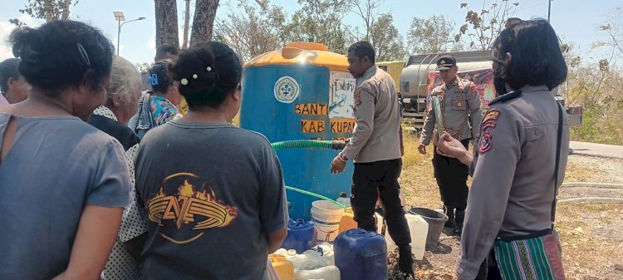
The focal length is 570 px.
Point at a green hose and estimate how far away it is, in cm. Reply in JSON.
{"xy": [308, 144], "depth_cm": 451.8}
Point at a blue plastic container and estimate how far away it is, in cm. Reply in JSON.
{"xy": [301, 115], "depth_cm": 470.5}
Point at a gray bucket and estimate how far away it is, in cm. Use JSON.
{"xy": [432, 222], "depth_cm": 455.3}
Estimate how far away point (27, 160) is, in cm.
200.4
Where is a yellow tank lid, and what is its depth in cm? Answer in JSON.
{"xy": [302, 56], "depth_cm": 479.4}
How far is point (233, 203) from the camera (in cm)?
226.1
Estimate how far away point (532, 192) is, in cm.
245.8
